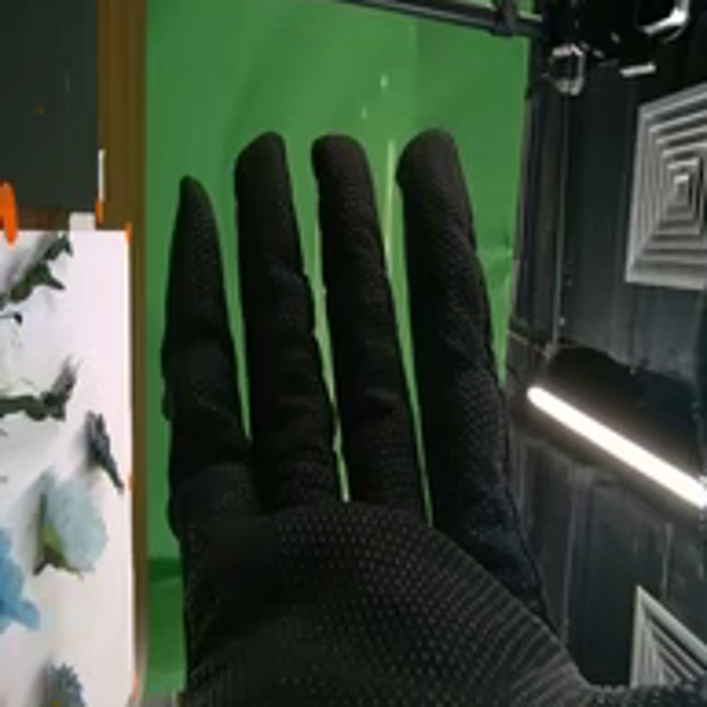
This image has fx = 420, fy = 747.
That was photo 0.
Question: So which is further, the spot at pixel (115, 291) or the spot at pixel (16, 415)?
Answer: I'd go with the spot at pixel (115, 291).

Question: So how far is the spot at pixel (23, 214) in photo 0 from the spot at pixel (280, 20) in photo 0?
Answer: Close to 110.7 cm.

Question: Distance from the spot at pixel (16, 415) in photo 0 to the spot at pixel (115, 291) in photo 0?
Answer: Looks like 15.7 cm.

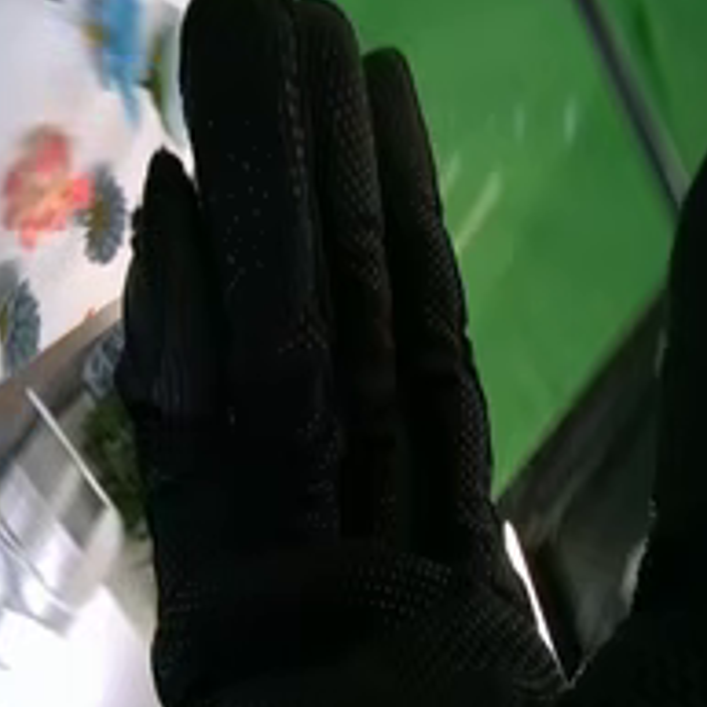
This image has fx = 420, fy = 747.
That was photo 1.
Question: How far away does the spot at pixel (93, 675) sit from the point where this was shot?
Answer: 254.6 cm from the camera.

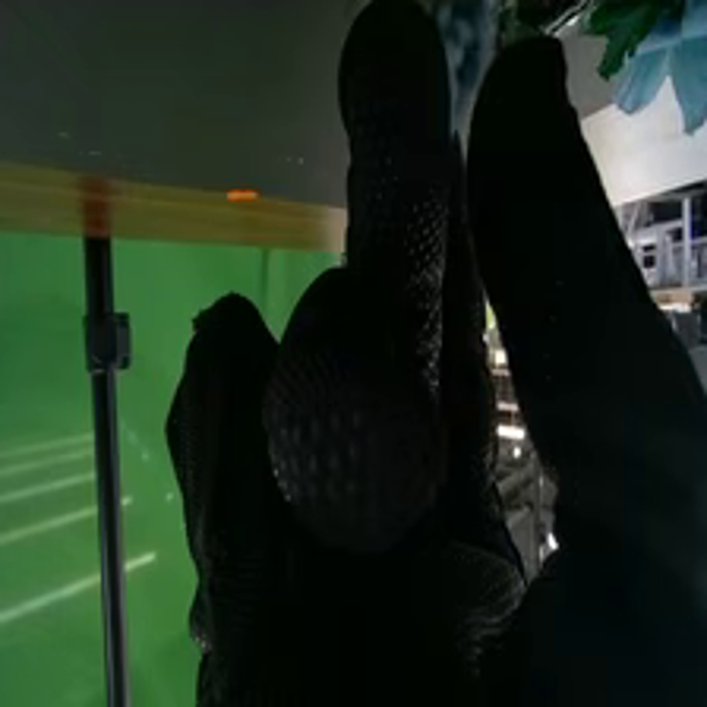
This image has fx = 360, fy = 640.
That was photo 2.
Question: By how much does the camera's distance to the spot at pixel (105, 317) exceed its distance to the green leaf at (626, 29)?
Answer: I'd say 19.4 cm.

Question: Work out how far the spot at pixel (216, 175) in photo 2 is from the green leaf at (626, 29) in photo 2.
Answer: Straight line: 22.0 cm.

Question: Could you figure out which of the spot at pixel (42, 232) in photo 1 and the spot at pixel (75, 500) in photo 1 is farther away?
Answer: the spot at pixel (75, 500) in photo 1

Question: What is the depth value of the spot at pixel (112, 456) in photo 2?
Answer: Maybe 32.3 cm.

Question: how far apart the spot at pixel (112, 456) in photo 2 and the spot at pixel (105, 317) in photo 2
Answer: Somewhere around 7.1 cm.

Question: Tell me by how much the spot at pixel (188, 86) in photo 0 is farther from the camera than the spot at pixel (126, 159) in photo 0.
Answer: Roughly 76.3 cm.

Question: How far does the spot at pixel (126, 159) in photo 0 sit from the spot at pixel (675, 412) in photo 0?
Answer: Close to 201.9 cm.

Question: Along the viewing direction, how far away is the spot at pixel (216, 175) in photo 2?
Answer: It's 23.7 cm away.

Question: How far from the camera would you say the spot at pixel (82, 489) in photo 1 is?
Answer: Maybe 243.5 cm.

